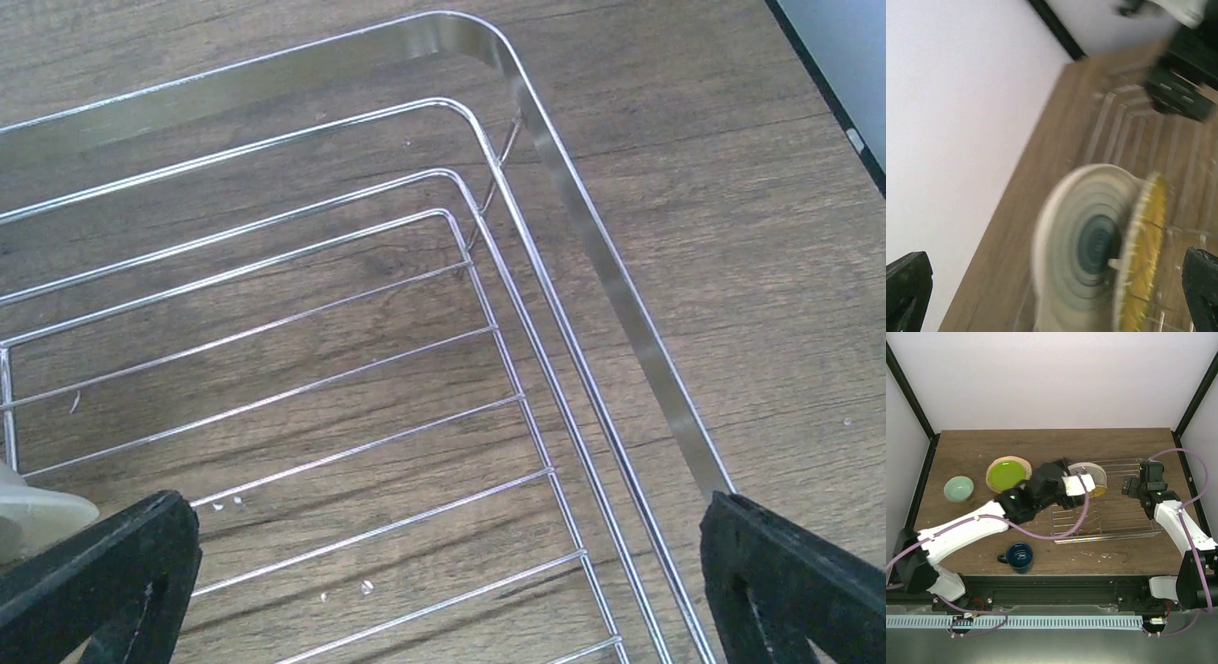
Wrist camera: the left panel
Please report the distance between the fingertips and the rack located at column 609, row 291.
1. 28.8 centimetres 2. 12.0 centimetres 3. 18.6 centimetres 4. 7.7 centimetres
4. 7.7 centimetres
